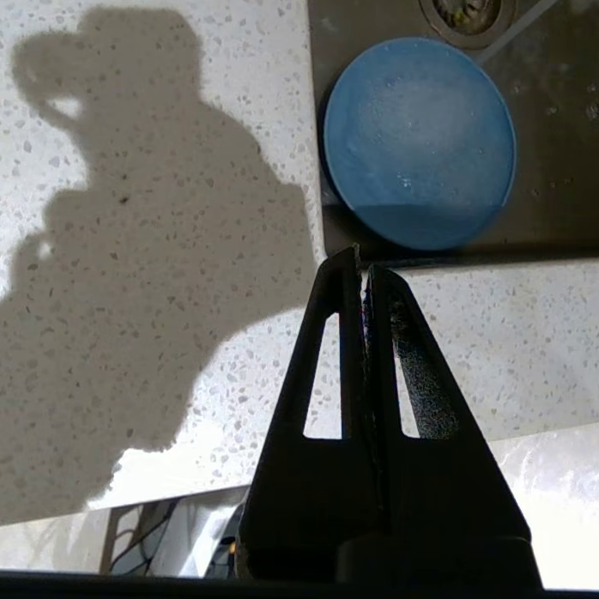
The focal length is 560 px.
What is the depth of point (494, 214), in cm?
54.3
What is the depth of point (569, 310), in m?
0.329
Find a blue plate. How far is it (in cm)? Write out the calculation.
Location: (420, 142)
Opposite edges: (345, 69), (495, 218)
Apparent size = √((495 - 345)² + (218 - 69)²) = 211 px
Physical size ≈ 20.0 cm
Distance from the camera = focal length × physical size / apparent size = 560 × 20.0 / 211 = 53.1 cm
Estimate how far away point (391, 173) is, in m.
0.522
